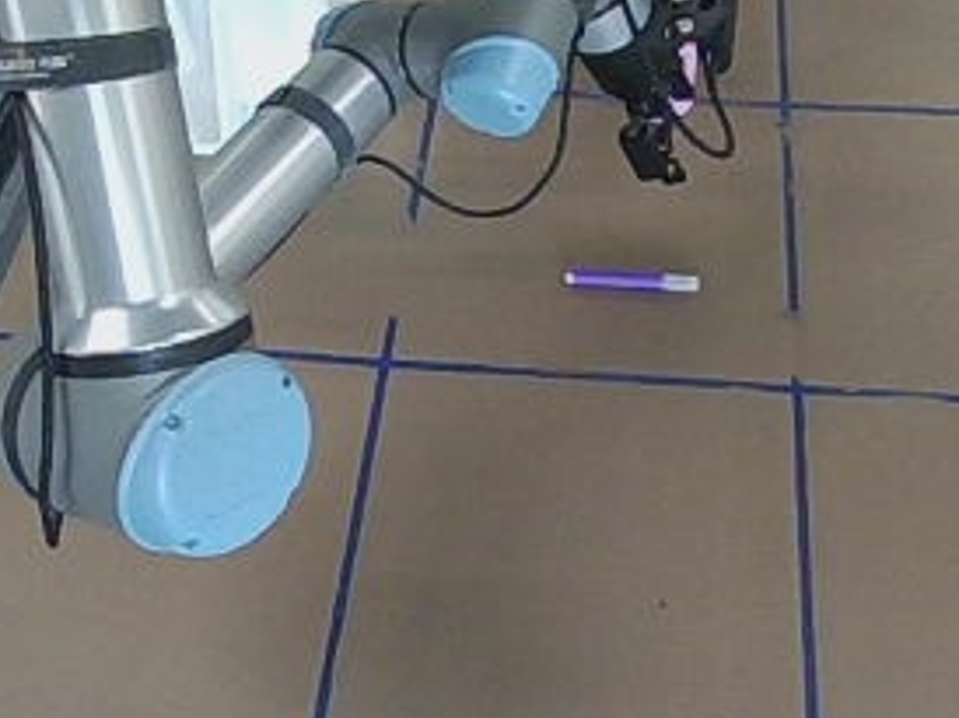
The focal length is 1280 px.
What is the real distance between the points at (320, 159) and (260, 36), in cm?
52.2
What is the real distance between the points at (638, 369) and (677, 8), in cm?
36.1
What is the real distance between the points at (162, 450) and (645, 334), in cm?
67.9
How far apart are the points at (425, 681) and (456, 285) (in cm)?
42.9
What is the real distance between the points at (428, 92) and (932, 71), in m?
0.78
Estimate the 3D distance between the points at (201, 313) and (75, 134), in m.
0.11
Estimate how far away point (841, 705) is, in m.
1.06
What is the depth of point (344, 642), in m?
1.09
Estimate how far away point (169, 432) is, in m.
0.67
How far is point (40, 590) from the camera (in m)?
1.12
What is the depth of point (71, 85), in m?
0.64
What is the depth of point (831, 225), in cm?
136.4
